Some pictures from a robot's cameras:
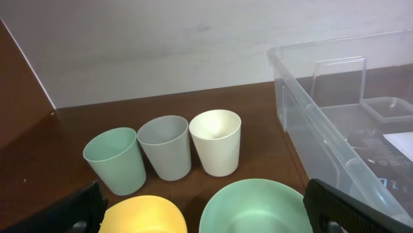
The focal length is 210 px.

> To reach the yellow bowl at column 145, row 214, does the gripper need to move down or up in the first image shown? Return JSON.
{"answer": "down"}
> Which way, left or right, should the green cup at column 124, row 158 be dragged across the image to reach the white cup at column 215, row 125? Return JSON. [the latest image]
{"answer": "right"}
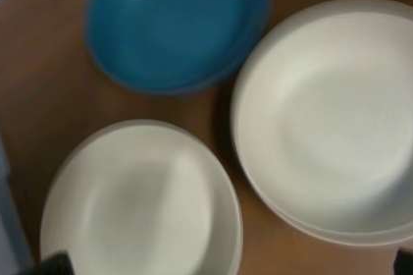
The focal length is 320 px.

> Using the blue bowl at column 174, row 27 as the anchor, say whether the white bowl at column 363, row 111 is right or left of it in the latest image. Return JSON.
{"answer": "right"}
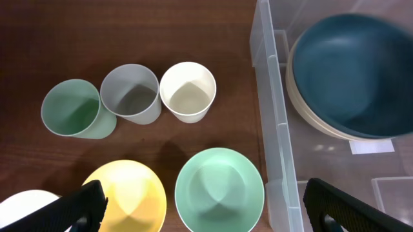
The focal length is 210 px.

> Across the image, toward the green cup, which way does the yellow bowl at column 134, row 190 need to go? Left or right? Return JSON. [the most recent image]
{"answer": "right"}
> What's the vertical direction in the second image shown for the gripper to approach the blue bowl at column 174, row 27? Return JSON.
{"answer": "up"}
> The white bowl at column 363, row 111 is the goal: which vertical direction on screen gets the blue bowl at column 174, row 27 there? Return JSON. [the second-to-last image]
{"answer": "down"}
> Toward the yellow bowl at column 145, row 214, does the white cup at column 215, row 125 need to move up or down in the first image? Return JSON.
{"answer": "down"}
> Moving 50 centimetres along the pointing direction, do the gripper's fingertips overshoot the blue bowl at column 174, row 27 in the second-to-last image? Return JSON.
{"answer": true}
